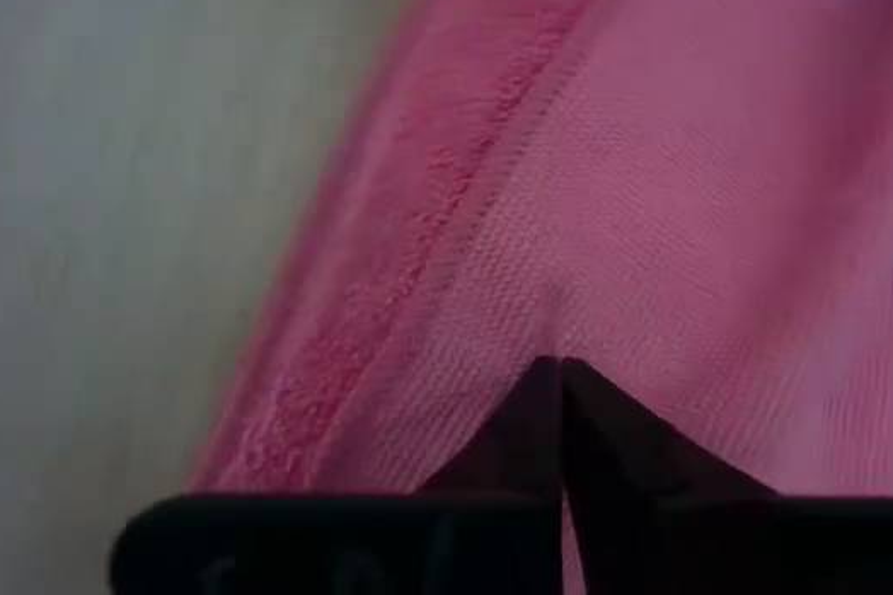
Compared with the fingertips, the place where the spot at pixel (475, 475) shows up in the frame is lower.
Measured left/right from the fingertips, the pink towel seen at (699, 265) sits 0.03 m right.
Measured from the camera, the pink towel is 0.11 m away.
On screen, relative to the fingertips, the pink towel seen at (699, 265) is higher.
